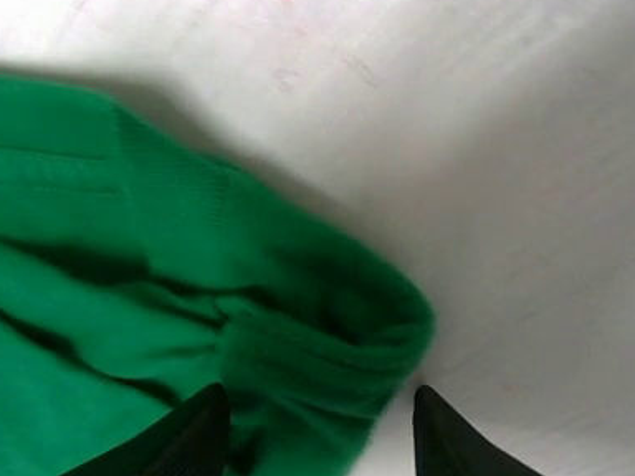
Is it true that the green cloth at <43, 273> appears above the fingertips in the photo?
Yes.
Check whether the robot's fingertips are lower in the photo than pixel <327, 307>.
Yes.
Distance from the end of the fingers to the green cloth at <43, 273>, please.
About 6.8 centimeters.
